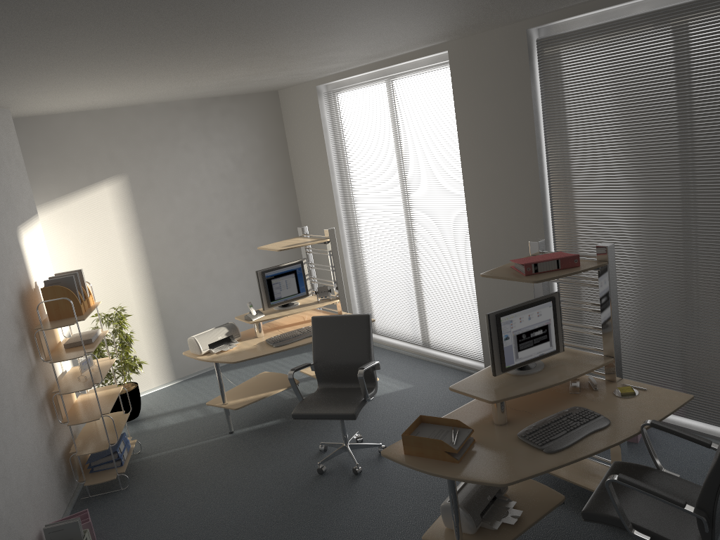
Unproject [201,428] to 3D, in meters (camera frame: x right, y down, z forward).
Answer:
(-1.44, 1.44, 5.68)

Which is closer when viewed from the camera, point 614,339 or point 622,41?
point 614,339

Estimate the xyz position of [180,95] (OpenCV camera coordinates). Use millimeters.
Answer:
(-1751, -1703, 6078)

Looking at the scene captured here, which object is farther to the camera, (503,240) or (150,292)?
(150,292)

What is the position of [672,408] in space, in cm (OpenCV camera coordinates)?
(166, 73, 331)

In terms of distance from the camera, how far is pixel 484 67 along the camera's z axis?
494 cm

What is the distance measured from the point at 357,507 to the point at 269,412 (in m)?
1.87

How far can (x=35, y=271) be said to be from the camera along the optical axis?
16.2 ft

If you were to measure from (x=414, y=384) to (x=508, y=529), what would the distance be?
266 cm

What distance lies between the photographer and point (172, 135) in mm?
6675

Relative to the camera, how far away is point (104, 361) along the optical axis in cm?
516

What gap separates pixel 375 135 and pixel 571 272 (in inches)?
131

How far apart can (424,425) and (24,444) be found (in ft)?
8.84

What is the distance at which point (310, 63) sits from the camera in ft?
16.9

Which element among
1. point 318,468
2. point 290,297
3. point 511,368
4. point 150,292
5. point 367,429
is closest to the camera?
point 511,368

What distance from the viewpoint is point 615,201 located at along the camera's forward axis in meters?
4.42

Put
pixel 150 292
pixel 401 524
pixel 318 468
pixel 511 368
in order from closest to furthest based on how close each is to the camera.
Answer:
pixel 511 368 < pixel 401 524 < pixel 318 468 < pixel 150 292

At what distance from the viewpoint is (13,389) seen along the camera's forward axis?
162 inches

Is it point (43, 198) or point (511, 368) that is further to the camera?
point (43, 198)

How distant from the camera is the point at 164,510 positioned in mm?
4445

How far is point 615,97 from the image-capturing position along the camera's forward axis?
13.9 feet

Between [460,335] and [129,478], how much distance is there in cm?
319

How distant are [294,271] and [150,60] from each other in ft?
8.46
